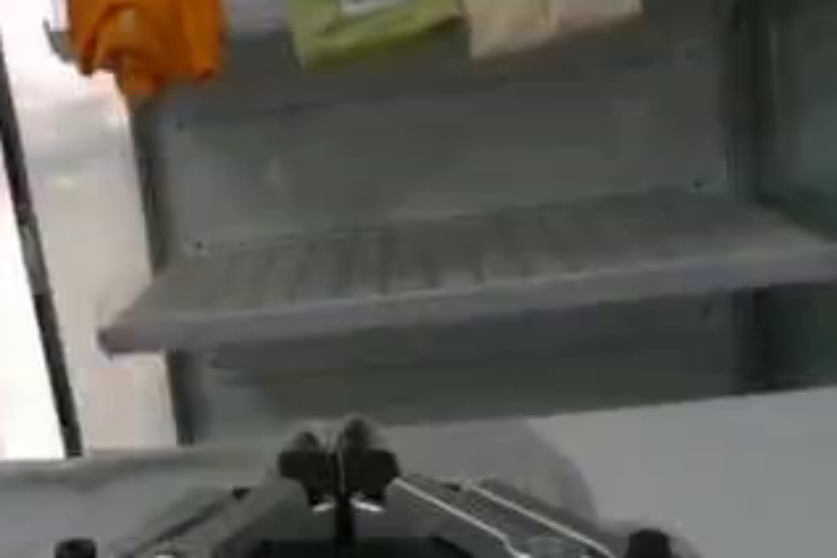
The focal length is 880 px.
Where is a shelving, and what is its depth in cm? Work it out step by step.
Location: (667, 243)
Edge pixels: (134, 303), (806, 229)
Size in pixels = sqrt((806 - 134)^2 + (303 - 229)^2) = 676 px
Real size ≈ 87.1 cm
Distance = focal length * real size / size in pixels = 880 * 87.1 / 676 = 113.4 cm
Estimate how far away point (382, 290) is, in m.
1.069
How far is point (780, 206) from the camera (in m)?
1.204
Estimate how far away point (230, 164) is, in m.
1.416
